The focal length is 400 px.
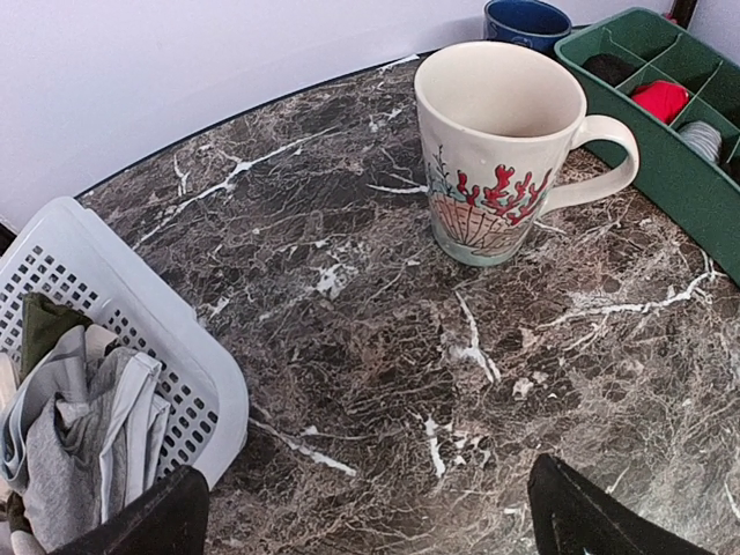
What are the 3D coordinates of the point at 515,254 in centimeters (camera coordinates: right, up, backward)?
(11.9, 1.9, -28.9)

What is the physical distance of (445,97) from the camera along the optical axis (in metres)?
0.216

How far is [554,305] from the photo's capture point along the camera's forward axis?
10.47 inches

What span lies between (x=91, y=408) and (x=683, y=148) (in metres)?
0.474

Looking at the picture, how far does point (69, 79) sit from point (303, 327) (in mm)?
370

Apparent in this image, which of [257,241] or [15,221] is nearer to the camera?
[257,241]

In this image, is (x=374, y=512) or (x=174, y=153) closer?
(x=374, y=512)

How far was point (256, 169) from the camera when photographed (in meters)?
0.369

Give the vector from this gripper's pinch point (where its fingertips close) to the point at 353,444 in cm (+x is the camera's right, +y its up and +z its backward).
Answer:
(-0.7, -5.4, -15.2)

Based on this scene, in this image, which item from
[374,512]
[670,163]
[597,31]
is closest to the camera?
[374,512]

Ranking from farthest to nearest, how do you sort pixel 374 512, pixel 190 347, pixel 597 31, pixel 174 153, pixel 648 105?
pixel 174 153
pixel 597 31
pixel 648 105
pixel 374 512
pixel 190 347

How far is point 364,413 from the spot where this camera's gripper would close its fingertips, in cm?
16.4

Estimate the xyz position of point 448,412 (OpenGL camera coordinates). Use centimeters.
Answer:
(5.7, -8.7, -24.5)

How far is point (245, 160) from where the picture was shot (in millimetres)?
377

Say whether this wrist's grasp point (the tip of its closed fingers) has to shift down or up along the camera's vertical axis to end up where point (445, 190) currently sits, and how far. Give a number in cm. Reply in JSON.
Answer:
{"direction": "up", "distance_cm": 10.6}

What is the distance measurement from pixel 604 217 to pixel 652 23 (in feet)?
0.928

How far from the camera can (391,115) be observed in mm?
378

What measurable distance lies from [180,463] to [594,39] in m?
0.524

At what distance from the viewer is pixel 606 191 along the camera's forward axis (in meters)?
0.214

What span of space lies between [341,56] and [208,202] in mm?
241

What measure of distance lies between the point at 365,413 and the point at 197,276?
0.601 ft

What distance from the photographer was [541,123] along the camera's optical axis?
8.42 inches

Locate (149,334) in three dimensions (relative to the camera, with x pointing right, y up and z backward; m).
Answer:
(-0.167, -0.044, -0.284)

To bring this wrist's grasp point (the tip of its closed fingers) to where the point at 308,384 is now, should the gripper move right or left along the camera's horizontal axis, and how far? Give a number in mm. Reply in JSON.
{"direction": "left", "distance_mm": 38}

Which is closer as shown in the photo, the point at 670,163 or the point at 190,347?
the point at 190,347

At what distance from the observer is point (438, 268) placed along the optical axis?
293 millimetres

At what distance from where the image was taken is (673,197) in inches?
10.30
